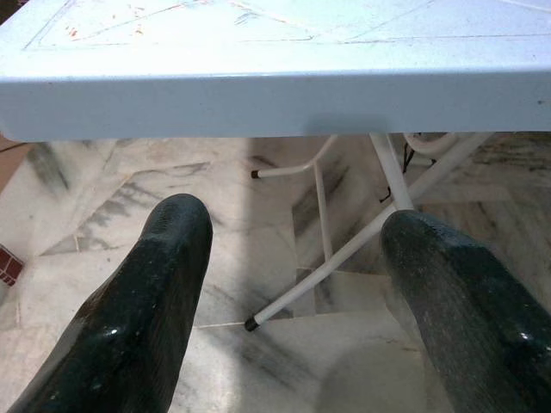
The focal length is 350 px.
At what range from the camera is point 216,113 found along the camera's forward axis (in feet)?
0.63

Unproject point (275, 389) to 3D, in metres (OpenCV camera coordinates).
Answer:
(-0.006, 0.392, 0.747)

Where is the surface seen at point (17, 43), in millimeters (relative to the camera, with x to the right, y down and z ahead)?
(-151, -95, 201)

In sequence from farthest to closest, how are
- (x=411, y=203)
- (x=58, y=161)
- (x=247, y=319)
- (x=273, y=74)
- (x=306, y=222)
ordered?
(x=58, y=161), (x=306, y=222), (x=247, y=319), (x=411, y=203), (x=273, y=74)

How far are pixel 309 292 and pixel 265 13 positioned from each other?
2.394ft

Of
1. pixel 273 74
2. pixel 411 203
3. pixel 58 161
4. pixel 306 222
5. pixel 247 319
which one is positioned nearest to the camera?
pixel 273 74

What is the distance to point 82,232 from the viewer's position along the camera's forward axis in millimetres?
974

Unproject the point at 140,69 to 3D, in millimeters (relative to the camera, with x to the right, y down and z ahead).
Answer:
(-72, -72, 181)

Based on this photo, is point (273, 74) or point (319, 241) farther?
point (319, 241)

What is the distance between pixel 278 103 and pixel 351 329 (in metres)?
0.74

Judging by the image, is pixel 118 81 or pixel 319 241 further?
pixel 319 241

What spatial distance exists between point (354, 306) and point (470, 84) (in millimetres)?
735

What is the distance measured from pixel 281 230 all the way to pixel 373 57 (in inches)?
31.24

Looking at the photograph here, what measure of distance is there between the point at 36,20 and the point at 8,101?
0.237 feet

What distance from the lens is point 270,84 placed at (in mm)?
180

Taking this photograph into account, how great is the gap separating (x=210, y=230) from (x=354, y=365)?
0.77m

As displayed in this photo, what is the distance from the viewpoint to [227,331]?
0.81m

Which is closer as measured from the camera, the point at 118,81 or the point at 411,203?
the point at 118,81

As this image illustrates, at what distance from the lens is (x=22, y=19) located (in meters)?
0.22

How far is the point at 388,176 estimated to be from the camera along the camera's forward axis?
49.7 centimetres

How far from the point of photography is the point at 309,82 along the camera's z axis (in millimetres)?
179

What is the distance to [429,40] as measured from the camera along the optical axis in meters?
0.19

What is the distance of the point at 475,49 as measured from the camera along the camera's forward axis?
186 mm
